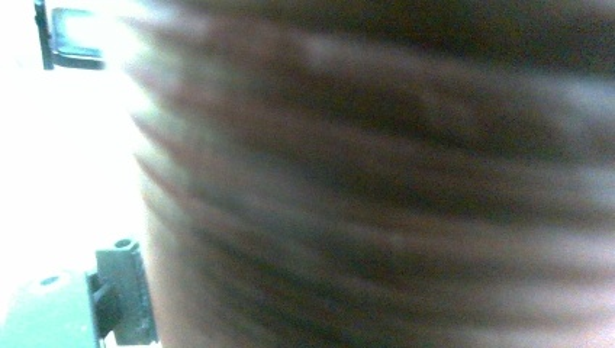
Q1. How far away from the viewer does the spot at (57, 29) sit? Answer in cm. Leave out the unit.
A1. 100.0

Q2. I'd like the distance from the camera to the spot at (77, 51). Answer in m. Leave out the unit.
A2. 0.958

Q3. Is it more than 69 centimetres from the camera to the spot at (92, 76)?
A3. Nope.

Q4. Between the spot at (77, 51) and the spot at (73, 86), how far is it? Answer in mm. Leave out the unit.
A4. 739

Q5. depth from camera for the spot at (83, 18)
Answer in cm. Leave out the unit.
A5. 110.9

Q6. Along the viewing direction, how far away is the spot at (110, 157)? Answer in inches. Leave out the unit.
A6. 12.8

